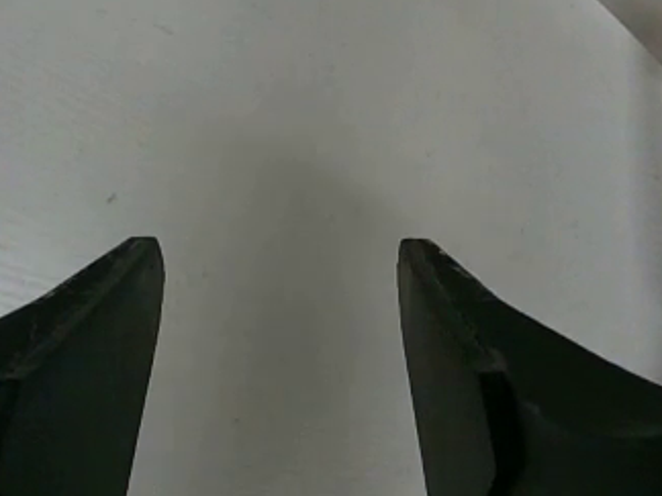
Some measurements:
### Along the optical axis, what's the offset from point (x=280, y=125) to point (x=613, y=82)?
~11.8 inches.

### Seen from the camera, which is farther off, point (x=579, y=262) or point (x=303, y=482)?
Point (x=579, y=262).

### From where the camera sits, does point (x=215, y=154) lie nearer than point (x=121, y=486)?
Nope.

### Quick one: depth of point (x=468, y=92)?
~20.8 inches.

